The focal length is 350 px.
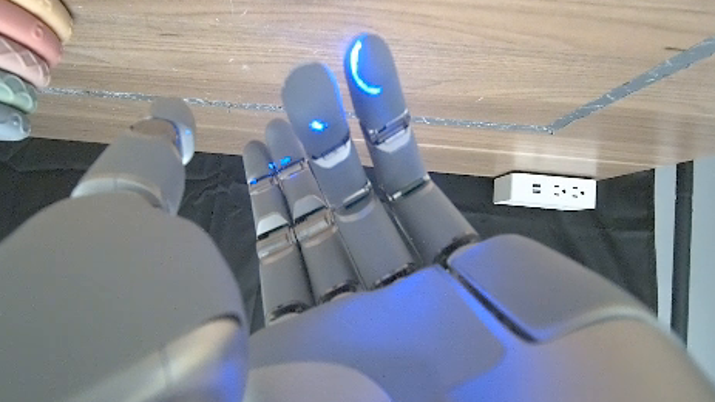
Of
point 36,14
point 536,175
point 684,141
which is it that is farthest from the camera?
point 536,175

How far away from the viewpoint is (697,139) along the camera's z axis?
0.388 meters

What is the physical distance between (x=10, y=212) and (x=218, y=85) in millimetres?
601

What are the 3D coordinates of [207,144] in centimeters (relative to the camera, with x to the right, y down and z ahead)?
(-25.4, -8.7, 56.7)

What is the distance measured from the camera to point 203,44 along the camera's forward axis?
257 mm

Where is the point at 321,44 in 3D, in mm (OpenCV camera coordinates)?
(-27, -104, 251)

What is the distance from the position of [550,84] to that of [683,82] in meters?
0.087

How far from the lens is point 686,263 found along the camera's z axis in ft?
1.845

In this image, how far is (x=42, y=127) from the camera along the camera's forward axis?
1.790ft

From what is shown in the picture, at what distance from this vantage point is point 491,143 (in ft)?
1.481

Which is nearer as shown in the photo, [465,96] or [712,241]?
[465,96]

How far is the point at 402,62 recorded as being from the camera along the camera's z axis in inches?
10.59

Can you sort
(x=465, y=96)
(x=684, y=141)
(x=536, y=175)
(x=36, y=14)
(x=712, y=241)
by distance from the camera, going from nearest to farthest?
(x=36, y=14)
(x=465, y=96)
(x=684, y=141)
(x=536, y=175)
(x=712, y=241)

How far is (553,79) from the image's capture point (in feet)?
0.927

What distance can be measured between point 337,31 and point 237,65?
10.4 cm

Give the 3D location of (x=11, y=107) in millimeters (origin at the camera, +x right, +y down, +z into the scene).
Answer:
(-213, -53, 198)

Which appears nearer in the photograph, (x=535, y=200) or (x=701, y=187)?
(x=535, y=200)

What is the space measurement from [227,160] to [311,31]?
0.454m

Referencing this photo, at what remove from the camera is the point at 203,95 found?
0.356 meters

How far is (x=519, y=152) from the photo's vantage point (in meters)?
0.483

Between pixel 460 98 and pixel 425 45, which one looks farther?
pixel 460 98

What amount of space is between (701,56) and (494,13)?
0.142 meters

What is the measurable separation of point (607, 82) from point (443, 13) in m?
0.159
